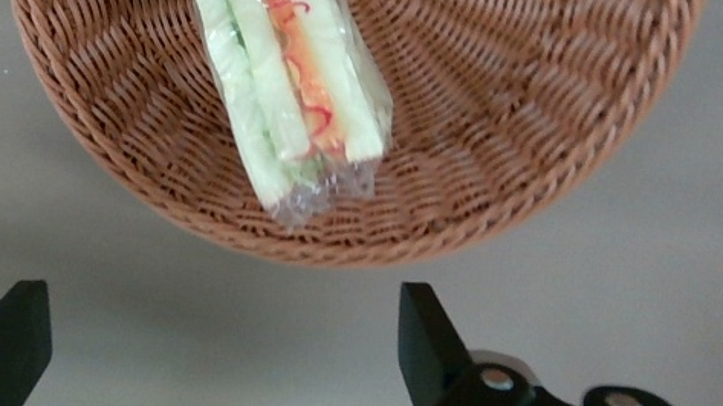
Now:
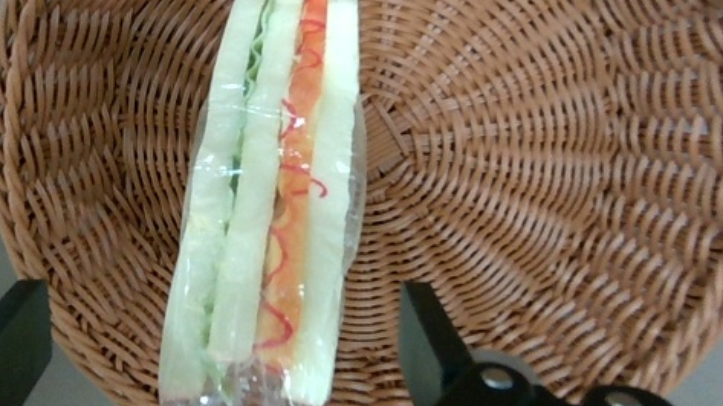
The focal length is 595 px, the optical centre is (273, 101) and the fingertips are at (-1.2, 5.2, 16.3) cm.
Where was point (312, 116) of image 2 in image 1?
out of view
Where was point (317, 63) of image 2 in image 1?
out of view
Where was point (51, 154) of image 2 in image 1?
[120, 110]
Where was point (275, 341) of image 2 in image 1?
[322, 127]
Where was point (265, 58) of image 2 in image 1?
out of view
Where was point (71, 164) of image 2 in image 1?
[140, 110]
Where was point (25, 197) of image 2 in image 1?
[121, 149]
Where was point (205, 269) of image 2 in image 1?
[249, 107]
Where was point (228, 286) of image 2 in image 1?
[269, 108]
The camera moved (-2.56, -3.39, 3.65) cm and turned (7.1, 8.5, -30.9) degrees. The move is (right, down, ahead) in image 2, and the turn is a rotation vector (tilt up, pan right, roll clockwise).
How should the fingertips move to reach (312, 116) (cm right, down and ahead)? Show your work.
Same point in image 1: out of view, so can't triangulate
Estimated depth ≈ 19.5 cm
Right of the camera = (x − centre x) × depth ÷ focal length = (312 − 273) × 19.5 ÷ 595 = 1.3 cm
Down from the camera = (y − centre y) × depth ÷ focal length = (116 − 101) × 19.5 ÷ 595 = 0.5 cm
From the fingertips = (right, down, depth) − fingertips = (1.3, 0.5, 19.5) − (-1.2, 5.2, 16.3) = (2.5, -4.7, 3.2) cm
Would the fingertips close on that exact spot? no
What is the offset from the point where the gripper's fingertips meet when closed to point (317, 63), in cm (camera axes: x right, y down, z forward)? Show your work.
Same point in image 1: out of view, so can't triangulate
Estimated depth ≈ 20.5 cm
Right of the camera = (x − centre x) × depth ÷ focal length = (317 − 273) × 20.5 ÷ 595 = 1.5 cm
Down from the camera = (y − centre y) × depth ÷ focal length = (63 − 101) × 20.5 ÷ 595 = -1.3 cm
From the fingertips = (right, down, depth) − fingertips = (1.5, -1.3, 20.5) − (-1.2, 5.2, 16.3) = (2.7, -6.5, 4.2) cm
Would the fingertips close on that exact spot? no
